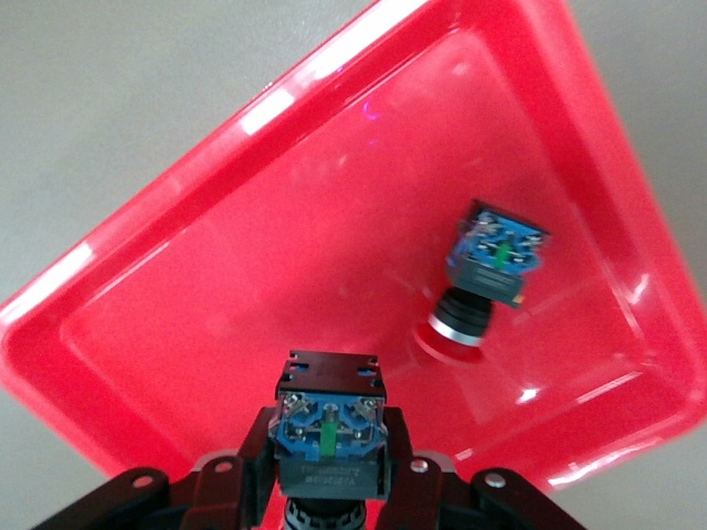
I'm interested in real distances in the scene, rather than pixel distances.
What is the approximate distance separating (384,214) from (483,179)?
0.05 metres

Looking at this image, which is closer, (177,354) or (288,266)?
(288,266)

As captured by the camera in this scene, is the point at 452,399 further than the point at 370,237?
Yes

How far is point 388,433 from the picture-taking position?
13.8 cm

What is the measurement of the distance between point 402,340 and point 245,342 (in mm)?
92

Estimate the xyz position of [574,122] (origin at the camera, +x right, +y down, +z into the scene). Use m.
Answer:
(0.090, -0.061, 0.176)

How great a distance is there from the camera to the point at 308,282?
236 mm

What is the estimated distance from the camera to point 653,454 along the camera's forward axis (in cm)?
27.4

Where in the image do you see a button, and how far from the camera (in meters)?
[330,426], 0.128 meters

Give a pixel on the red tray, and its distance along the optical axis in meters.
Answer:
(277, 254), 0.231 meters

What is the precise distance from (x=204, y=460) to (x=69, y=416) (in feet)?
0.58

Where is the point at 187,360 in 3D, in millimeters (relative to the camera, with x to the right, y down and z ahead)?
(-103, 55, 259)

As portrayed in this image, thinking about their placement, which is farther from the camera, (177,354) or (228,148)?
(177,354)

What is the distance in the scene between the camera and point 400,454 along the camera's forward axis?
0.12 meters

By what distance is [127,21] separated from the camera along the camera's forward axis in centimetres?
19.5

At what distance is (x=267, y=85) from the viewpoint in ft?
0.66

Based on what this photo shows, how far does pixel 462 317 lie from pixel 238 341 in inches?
5.18

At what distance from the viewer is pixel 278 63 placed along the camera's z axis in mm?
199

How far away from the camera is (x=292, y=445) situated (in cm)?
12.9
